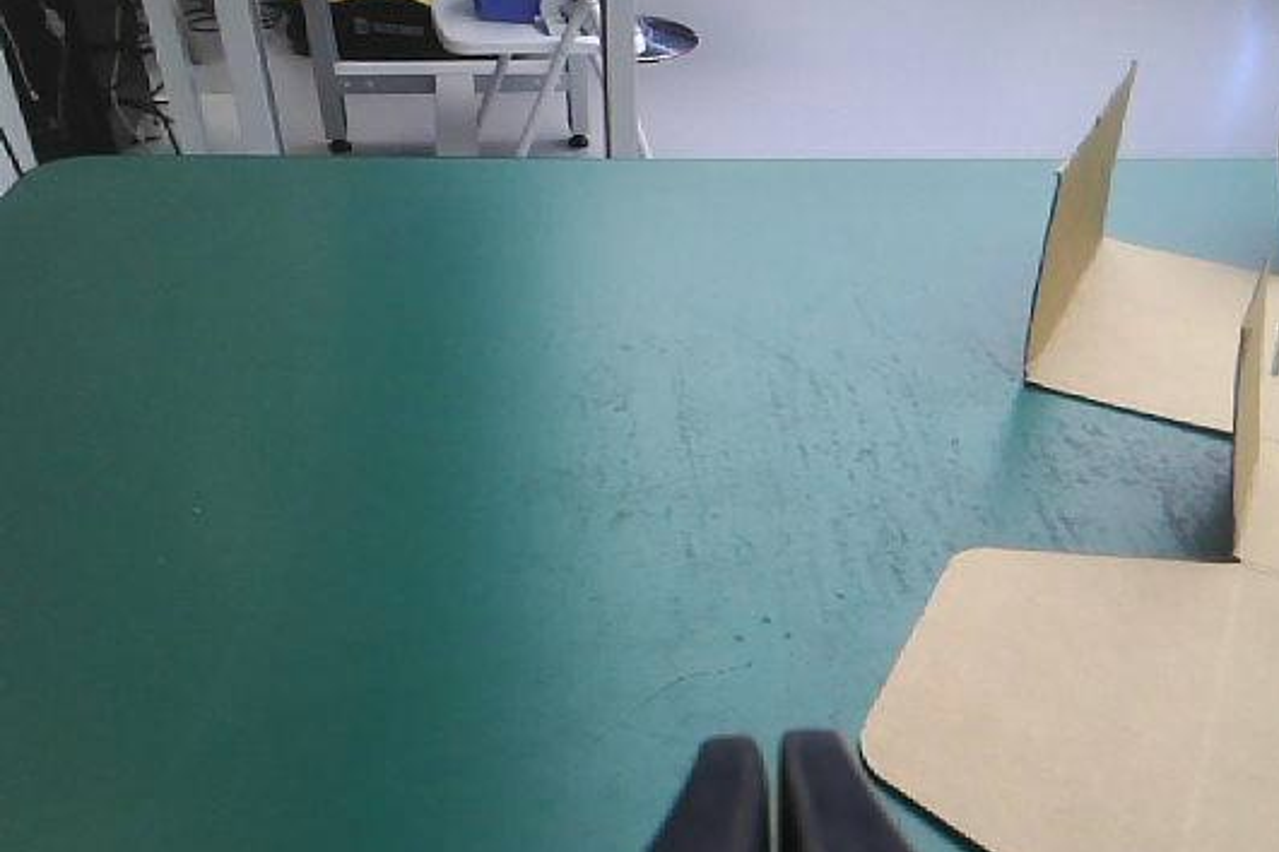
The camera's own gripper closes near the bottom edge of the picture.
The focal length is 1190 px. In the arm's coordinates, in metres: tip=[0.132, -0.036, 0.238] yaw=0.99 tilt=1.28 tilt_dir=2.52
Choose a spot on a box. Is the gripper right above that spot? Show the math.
Box: at (1277, 783)
Where the gripper would land: below the picture
Error right in the picture ≈ 0.174 m
Error up in the picture ≈ 0.160 m
Picture right, in the arm's axes = (cos(yaw), sin(yaw)) = (cos(0.99), sin(0.99)) = (0.549, 0.836)
Picture up, in the arm's axes = (-sin(yaw), cos(yaw)) = (-0.836, 0.549)
Move = error right · picture right + error up · picture up = 0.174 · (0.549, 0.836) + 0.160 · (-0.836, 0.549) = (-0.038, 0.233) m
Goal = tip + move = (0.132, -0.036) + (-0.038, 0.233) = (0.094, 0.197) m
Length of the move = √((-0.038)² + 0.233²) = 0.236 m
Lined up (within 0.02 m)? 0.236 ≥ 0.02, so no
